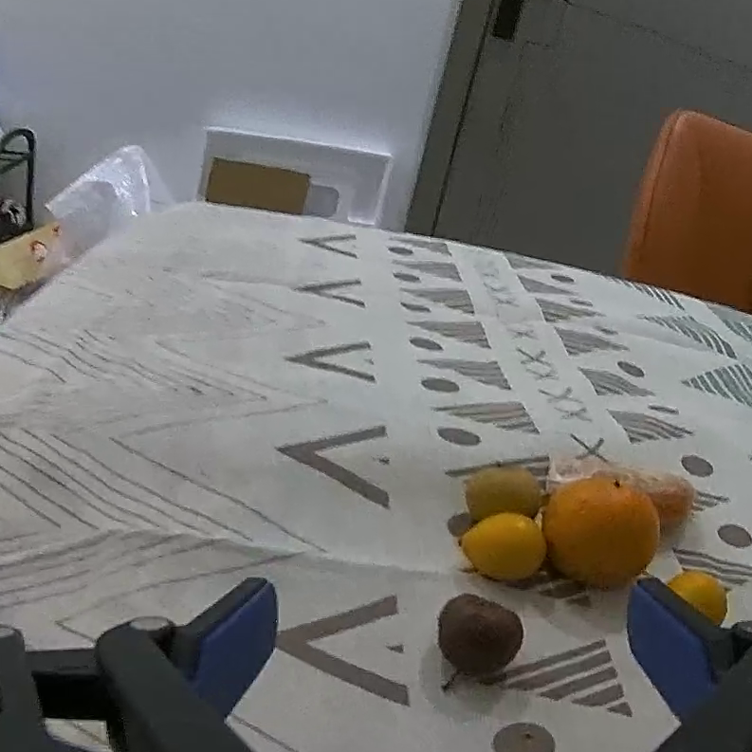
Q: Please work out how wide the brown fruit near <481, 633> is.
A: 1.0 in
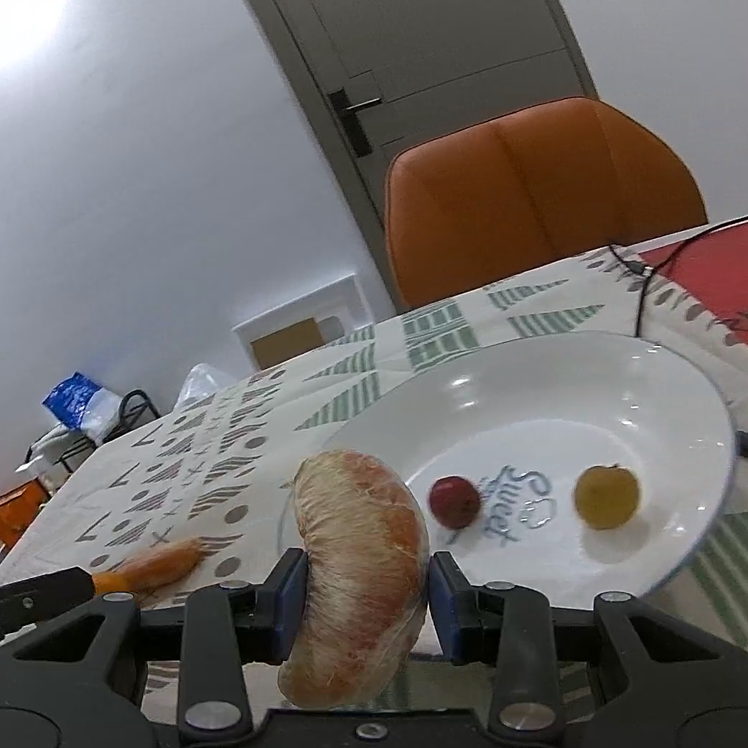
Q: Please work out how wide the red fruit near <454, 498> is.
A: 1.0 in
